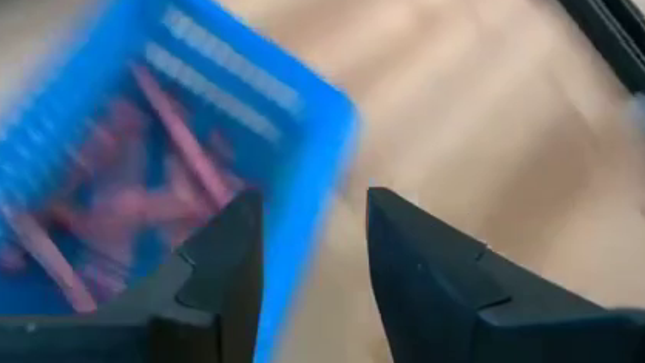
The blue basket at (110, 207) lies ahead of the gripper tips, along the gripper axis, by 8.9 cm.
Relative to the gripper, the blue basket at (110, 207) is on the left.
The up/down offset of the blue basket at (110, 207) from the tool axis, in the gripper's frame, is 4.9 cm down.
